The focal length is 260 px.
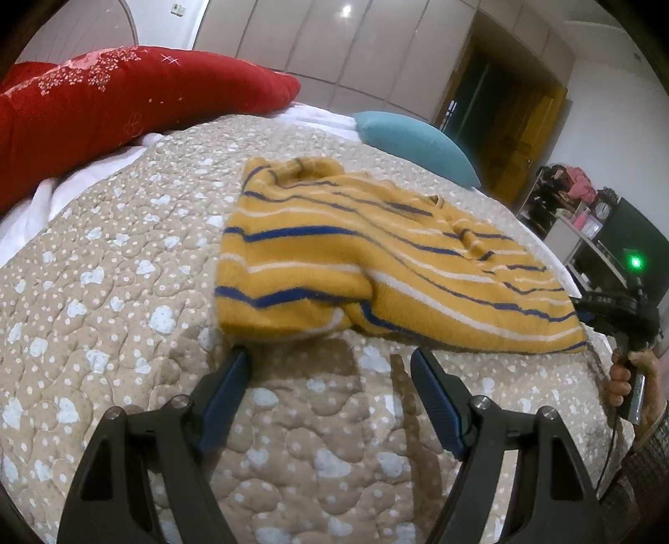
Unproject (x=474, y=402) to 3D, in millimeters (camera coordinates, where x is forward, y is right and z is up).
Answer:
(69, 48, -41)

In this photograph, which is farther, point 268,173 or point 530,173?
point 530,173

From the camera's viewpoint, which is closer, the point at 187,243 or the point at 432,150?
the point at 187,243

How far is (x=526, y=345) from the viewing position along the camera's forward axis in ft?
0.54

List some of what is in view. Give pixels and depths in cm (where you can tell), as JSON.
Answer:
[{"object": "teal pillow", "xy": [414, 138], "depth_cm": 65.5}, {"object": "red pillow", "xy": [105, 105]}, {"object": "quilted beige bedspread", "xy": [126, 293], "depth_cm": 10.5}, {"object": "small mustard-yellow sweater", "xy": [376, 260], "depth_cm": 12.8}]

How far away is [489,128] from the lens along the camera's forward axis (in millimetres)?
2415

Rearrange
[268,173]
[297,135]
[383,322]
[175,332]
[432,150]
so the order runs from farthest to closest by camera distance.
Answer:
[432,150] > [297,135] > [268,173] > [383,322] > [175,332]

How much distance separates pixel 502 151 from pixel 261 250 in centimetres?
328.4

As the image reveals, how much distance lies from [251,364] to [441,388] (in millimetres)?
80

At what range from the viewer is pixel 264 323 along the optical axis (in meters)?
0.11

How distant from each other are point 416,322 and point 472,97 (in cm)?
357.2

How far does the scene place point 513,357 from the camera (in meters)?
0.17

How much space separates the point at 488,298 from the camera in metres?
0.17

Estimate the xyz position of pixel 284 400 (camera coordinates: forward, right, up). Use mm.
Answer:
(99, -20, -51)

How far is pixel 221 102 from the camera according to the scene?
39.3 cm

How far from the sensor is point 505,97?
6.761 feet

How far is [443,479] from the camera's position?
3.30 inches

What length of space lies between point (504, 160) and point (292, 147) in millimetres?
2960
